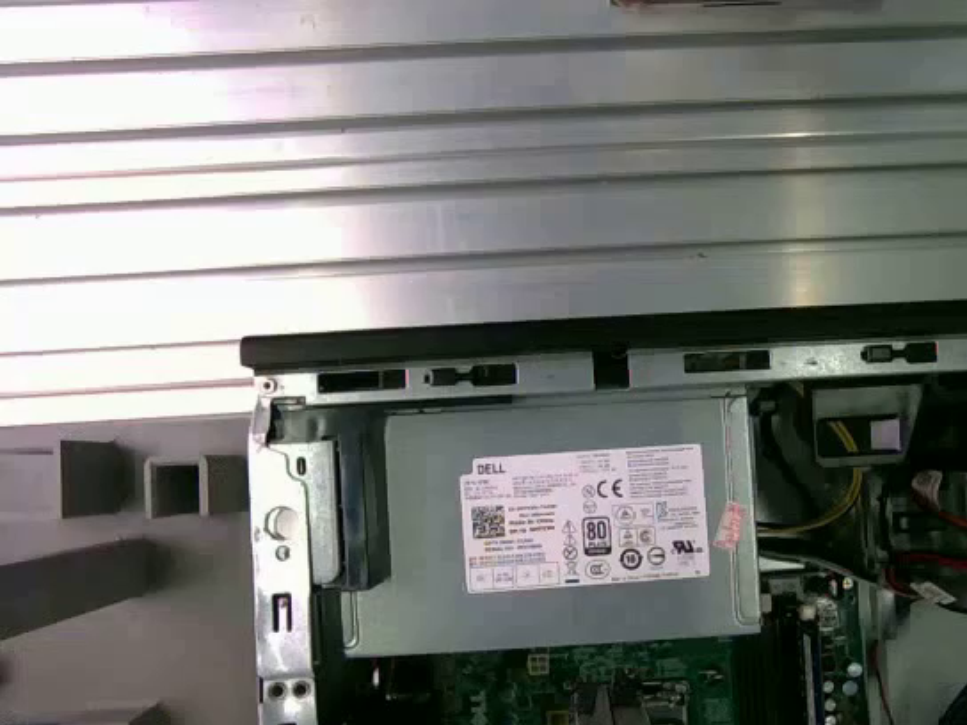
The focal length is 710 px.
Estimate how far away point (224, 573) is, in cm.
23.1
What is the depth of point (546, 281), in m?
0.256
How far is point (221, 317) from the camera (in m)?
0.253
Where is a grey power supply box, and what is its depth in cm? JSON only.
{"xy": [559, 523], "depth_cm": 22.6}
